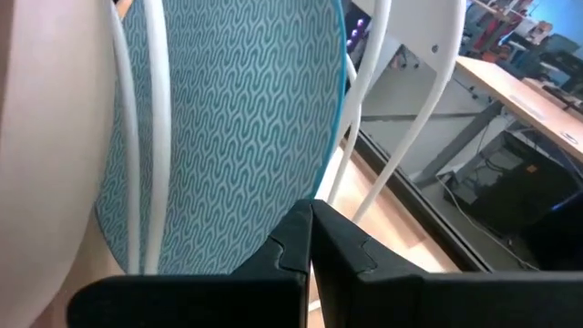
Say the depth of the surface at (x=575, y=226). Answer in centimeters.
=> 177.5 centimeters
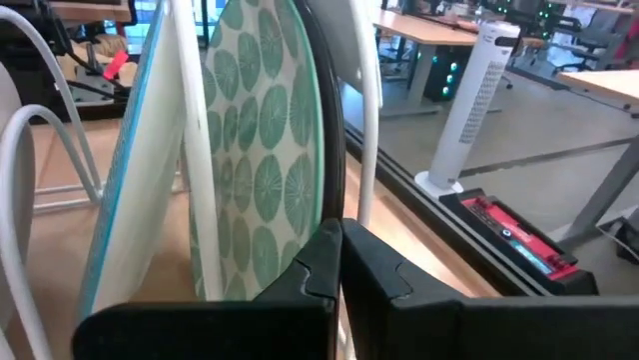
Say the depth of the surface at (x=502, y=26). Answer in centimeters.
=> 142.6 centimeters
